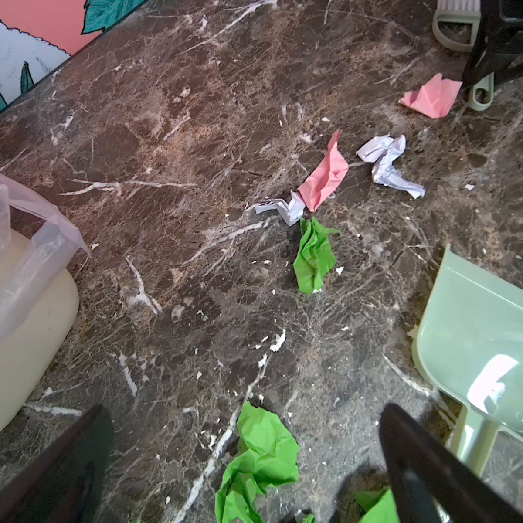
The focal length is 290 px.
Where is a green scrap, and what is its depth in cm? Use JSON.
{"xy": [263, 465], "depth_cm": 23.5}
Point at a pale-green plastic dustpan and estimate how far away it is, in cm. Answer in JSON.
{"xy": [507, 353], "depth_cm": 24.3}
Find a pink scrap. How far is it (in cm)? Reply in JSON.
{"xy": [432, 100], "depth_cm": 30.5}
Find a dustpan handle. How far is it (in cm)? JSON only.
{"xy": [475, 431], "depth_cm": 21.7}
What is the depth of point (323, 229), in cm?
28.4
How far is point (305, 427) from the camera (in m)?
0.248
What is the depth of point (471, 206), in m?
0.281
